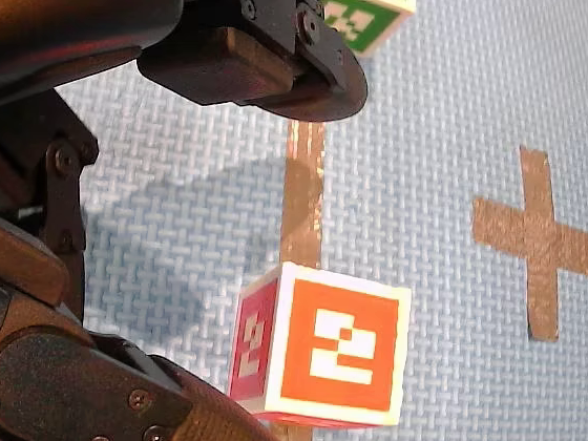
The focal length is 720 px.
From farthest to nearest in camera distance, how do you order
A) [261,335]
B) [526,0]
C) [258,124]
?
[526,0] > [258,124] > [261,335]

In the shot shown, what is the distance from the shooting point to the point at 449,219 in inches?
8.37

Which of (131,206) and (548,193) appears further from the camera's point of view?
(548,193)

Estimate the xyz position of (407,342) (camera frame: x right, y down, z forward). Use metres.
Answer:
(0.032, 0.034, 0.196)

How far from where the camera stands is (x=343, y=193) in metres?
0.201

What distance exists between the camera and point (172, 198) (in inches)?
7.20

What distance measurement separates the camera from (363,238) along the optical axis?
19.9cm

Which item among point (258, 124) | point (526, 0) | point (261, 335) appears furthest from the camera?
point (526, 0)

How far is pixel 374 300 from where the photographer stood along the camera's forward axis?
6.62 inches

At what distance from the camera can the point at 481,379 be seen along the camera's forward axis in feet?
0.664

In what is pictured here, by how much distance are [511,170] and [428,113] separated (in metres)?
0.036

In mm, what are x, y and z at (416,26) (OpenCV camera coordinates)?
(43, -67, 231)

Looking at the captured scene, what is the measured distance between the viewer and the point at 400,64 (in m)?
0.223

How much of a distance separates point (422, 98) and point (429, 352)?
0.080m

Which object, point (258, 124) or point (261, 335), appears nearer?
point (261, 335)

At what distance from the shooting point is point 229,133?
0.635 feet

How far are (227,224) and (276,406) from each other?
5.4cm

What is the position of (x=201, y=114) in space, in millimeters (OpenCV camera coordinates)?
(-25, -29, 192)

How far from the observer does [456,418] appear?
7.69 inches

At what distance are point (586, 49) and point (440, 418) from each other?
0.567 feet

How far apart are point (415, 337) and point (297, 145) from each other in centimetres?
6.4

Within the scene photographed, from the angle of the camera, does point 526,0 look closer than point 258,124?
No
